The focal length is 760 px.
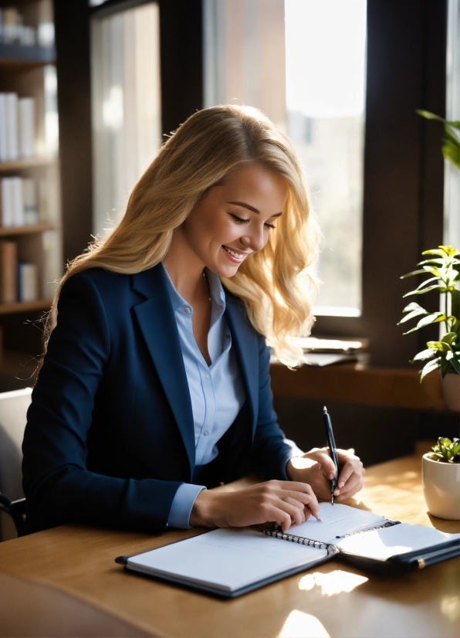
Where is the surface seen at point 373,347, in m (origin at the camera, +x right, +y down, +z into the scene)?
(0.49, 0.10, 2.60)

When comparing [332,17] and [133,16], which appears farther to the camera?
[133,16]

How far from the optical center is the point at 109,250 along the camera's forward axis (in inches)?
71.7

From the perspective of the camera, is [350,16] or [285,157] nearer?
[285,157]

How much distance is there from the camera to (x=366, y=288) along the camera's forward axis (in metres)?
2.60

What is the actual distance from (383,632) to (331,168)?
2032 millimetres

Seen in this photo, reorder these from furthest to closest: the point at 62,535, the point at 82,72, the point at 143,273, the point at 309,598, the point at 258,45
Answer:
the point at 82,72 > the point at 258,45 > the point at 143,273 > the point at 62,535 > the point at 309,598

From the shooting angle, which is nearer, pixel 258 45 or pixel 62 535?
pixel 62 535

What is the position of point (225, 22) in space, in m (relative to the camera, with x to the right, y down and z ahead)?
(-0.02, -1.20, 3.10)

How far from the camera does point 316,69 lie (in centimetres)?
279

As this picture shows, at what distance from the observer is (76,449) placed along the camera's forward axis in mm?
1534

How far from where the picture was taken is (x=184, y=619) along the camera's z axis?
104cm

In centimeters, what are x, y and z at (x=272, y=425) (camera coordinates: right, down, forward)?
(12, 29, 205)

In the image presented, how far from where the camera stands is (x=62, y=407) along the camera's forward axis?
153cm

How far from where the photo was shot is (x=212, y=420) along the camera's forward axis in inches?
74.3

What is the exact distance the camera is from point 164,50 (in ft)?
10.6

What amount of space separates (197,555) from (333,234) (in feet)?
5.76

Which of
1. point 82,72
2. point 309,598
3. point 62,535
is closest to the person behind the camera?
point 309,598

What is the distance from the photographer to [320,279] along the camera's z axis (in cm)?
288

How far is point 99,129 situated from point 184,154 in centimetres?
203

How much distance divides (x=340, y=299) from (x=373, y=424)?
0.51 metres

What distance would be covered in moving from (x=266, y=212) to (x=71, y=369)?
59 cm

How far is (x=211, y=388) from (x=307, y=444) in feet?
3.06
